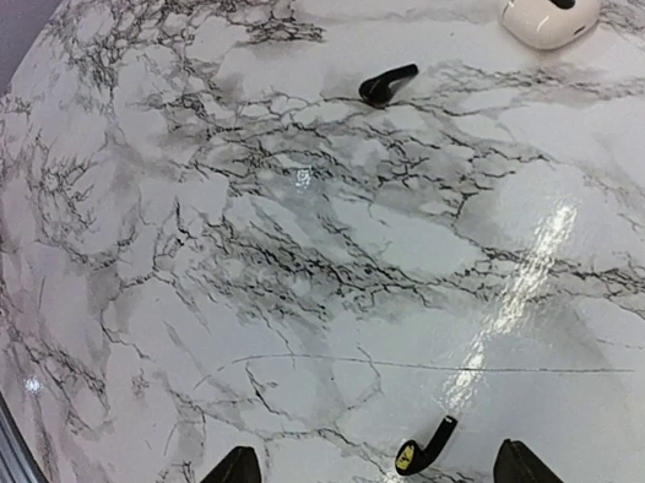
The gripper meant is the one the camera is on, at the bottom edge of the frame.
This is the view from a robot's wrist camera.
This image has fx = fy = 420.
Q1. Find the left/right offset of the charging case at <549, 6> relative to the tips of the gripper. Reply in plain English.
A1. For the charging case at <549, 6>: 0.087 meters to the right.

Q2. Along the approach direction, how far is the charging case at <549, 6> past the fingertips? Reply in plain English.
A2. Something like 0.147 meters.

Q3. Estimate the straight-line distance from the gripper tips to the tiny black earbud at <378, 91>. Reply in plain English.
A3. 0.174 meters.

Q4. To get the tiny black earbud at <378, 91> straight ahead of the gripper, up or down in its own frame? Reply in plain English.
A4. In the gripper's own frame, the vertical direction toward the tiny black earbud at <378, 91> is up.

